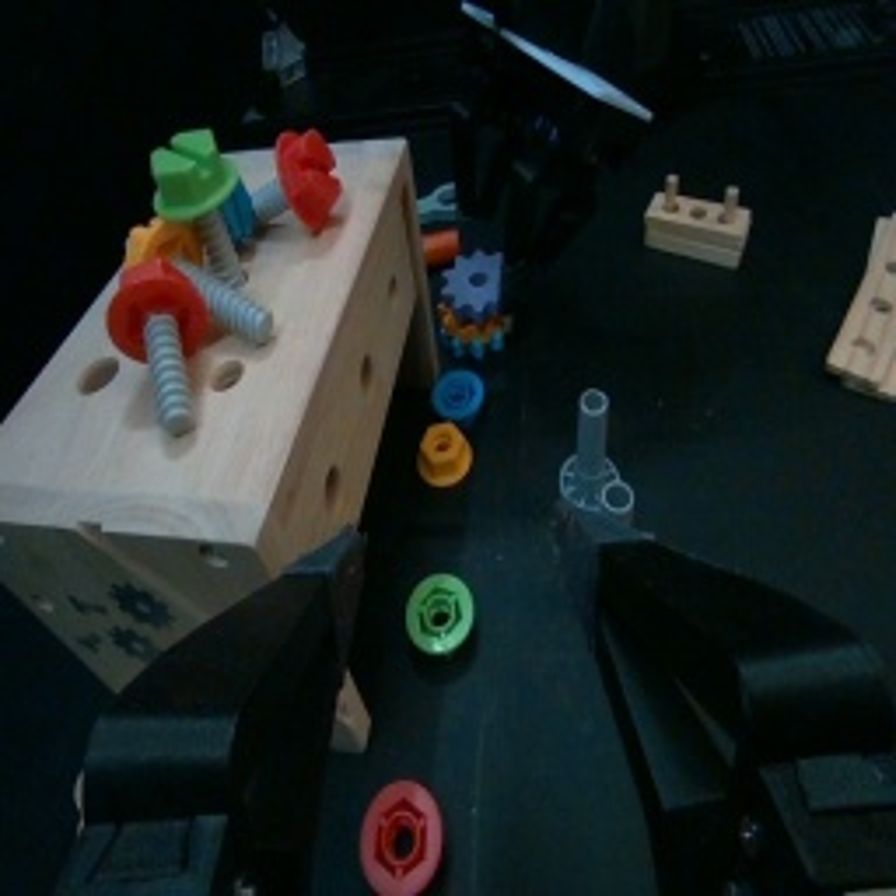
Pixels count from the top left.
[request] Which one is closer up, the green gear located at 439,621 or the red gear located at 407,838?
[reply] The red gear.
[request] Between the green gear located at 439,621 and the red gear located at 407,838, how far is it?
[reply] 7.2 cm.
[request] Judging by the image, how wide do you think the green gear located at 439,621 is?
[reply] 3.1 cm.
